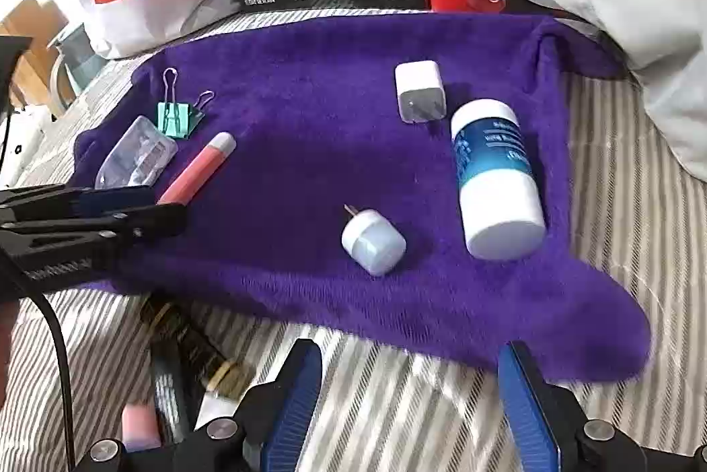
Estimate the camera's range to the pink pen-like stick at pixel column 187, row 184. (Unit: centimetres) ~23.4 centimetres
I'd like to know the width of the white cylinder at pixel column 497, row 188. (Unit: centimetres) ~3.3 centimetres
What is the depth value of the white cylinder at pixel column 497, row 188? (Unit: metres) ~0.170 metres
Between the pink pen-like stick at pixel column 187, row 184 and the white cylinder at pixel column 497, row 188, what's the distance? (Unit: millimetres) ~190 millimetres
